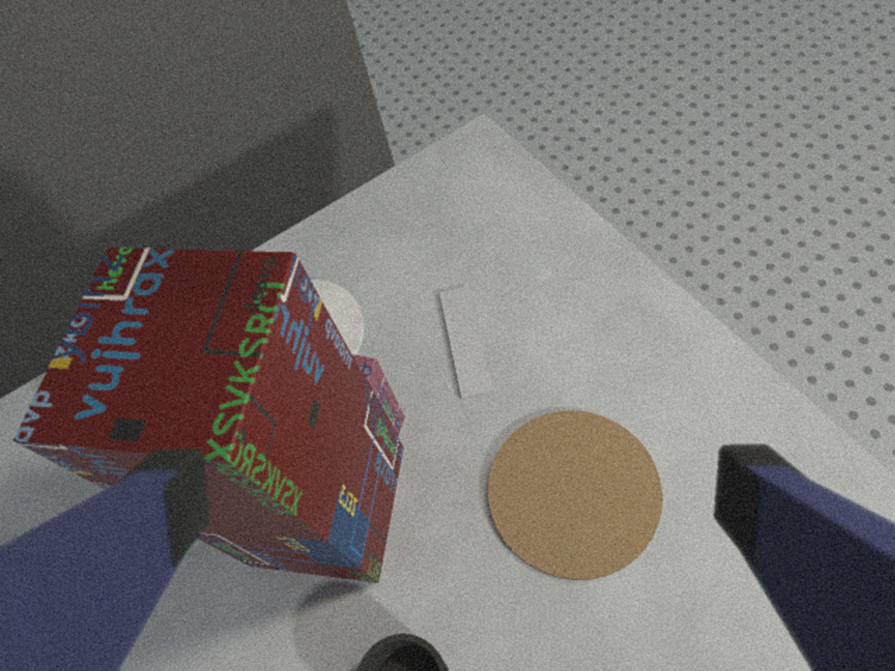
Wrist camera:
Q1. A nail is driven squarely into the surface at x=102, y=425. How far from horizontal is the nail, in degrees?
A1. 90 degrees

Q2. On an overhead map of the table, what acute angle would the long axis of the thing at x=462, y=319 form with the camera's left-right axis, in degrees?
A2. 80 degrees

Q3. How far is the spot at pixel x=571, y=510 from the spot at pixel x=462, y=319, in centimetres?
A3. 15.1 centimeters

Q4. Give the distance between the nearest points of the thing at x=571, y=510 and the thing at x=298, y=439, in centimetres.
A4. 5.7 centimeters

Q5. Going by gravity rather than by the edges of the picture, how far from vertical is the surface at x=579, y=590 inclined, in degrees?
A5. 90 degrees

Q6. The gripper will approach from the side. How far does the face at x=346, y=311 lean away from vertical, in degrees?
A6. 90 degrees

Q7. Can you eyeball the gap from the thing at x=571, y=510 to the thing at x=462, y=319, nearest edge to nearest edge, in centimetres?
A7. 3.1 centimeters

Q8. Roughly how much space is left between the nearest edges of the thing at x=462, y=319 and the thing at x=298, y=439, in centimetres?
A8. 4.9 centimeters

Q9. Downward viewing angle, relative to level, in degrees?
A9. 58 degrees

